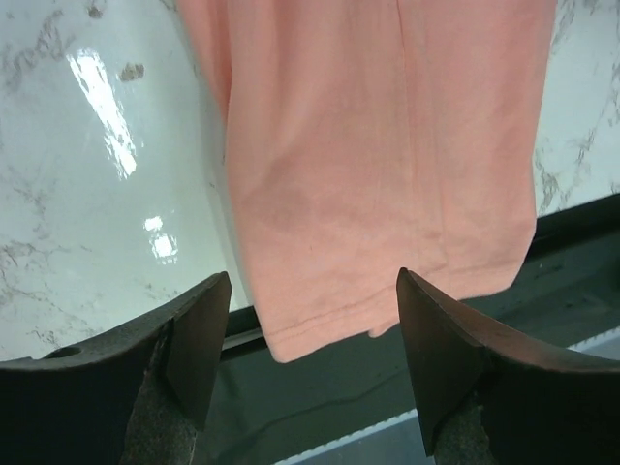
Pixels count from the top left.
Prompt: What's the depth of the spot at pixel (593, 288) in this frame (centimeters)?
Response: 32.1

Prompt: Identify the one closer to the camera: the spot at pixel (340, 140) or the hem at pixel (387, 291).
Response: spot at pixel (340, 140)

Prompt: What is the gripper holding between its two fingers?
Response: Nothing clearly held

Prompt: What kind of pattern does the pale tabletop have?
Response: Speckled, stone-like mottling

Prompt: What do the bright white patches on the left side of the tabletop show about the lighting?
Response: Light is reflecting off it

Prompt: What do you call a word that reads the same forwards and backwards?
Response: A palindrome

